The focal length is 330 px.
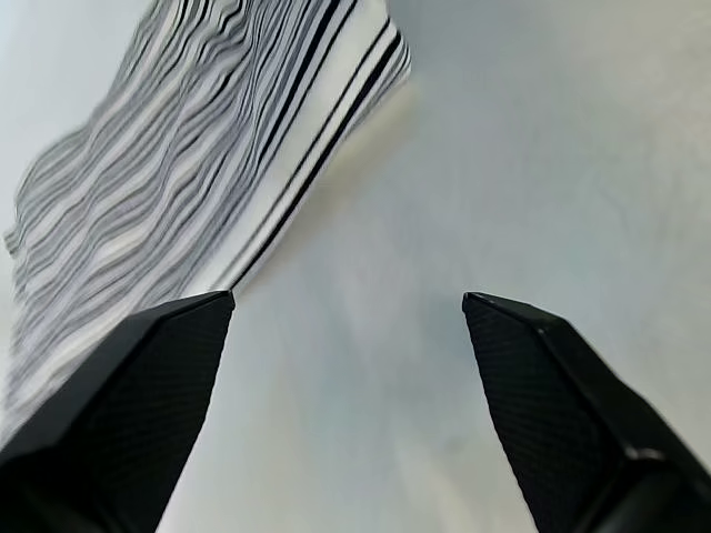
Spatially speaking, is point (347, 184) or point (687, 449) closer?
point (687, 449)

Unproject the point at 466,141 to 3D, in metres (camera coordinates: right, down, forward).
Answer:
(0.042, -0.057, 0.132)

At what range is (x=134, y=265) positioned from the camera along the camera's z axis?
208 millimetres

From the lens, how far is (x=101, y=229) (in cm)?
22.7

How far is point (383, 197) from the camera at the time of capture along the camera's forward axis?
0.478ft

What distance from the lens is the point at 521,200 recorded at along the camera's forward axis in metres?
0.120

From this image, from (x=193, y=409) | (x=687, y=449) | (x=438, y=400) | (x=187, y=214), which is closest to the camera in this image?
(x=687, y=449)

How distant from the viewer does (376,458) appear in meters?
0.128

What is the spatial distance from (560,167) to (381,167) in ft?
0.224

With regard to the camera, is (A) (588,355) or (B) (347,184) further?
(B) (347,184)

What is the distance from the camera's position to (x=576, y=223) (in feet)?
0.365

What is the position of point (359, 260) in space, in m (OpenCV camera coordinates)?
(0.001, -0.011, 0.148)

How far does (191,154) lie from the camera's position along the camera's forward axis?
0.657 ft

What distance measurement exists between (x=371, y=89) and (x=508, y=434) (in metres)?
0.140

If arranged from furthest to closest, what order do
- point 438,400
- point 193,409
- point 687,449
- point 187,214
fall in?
1. point 187,214
2. point 438,400
3. point 193,409
4. point 687,449

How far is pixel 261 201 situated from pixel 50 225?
21.2 centimetres

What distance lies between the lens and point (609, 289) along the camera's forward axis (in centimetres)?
10.4

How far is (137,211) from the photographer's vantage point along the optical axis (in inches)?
8.47

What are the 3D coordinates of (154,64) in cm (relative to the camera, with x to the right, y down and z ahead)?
(-14.6, -15.9, 24.1)

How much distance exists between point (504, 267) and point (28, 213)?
382 millimetres

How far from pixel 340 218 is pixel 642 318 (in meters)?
0.115

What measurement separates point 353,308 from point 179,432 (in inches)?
3.32

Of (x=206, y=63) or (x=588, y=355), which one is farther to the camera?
(x=206, y=63)
